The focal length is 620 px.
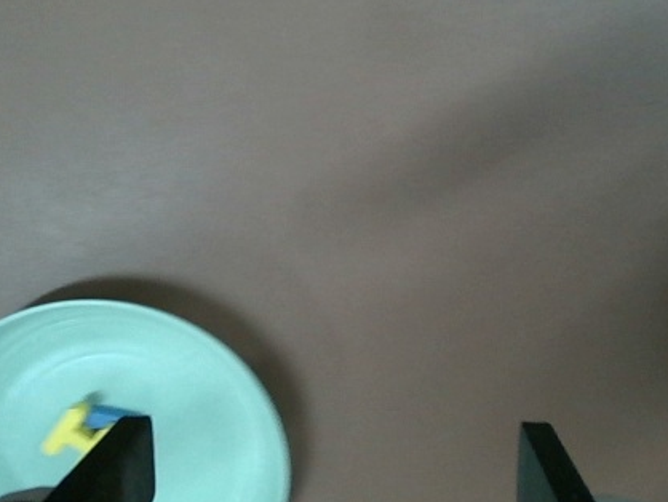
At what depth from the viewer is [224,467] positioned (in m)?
0.37

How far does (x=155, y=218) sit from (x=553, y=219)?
22.1cm

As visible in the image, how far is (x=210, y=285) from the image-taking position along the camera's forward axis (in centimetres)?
35.1

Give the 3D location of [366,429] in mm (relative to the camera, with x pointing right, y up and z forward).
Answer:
(20, -105, 372)

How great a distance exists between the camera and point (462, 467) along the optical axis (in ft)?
1.24

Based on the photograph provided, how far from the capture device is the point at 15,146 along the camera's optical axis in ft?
1.09

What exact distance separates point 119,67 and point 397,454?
26.9 centimetres

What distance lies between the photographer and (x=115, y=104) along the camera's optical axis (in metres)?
0.33

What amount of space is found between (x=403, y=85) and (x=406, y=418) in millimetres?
193

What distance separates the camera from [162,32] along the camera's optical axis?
319 millimetres

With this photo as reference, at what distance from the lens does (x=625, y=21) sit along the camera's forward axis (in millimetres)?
317

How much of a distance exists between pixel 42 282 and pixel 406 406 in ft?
0.71

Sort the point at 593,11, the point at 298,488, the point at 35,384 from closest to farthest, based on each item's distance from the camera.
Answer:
the point at 593,11
the point at 35,384
the point at 298,488

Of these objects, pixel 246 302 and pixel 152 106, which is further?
pixel 246 302

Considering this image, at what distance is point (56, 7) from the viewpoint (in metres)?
0.32

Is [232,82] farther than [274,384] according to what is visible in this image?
No

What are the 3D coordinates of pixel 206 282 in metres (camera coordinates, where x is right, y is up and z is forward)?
(-0.070, -0.017, 0.351)

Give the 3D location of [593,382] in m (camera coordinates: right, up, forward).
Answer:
(0.157, -0.079, 0.367)

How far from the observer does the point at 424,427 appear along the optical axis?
373 millimetres

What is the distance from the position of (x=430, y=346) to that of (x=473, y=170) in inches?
4.12

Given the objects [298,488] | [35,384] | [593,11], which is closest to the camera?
[593,11]

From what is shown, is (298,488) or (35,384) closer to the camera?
(35,384)

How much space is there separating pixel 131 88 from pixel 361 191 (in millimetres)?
132
